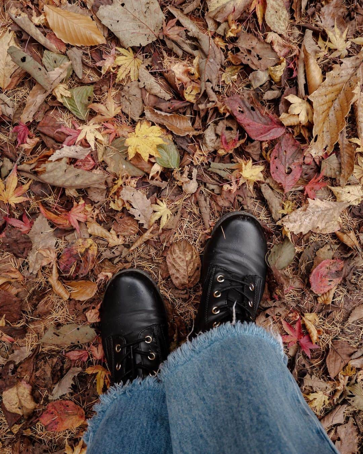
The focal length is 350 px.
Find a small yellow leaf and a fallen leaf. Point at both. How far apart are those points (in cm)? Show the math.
Small yellow leaf: at (73, 27), depth ≈ 52.7 cm
Fallen leaf: at (63, 175), depth ≈ 53.0 cm
Gap across the image ≈ 22.1 cm
Depth gap = 53.0 − 52.7 = 0.3 cm
Straight-line distance = √(gap across the image² + depth gap²) = √(22.1² + 0.3²) = 22.1 cm
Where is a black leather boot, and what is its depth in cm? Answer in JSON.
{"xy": [232, 272], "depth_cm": 58.8}
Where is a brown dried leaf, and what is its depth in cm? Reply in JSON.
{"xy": [314, 217], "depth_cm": 58.0}
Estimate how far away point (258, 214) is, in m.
0.591
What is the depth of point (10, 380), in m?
0.562
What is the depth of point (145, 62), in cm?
55.3
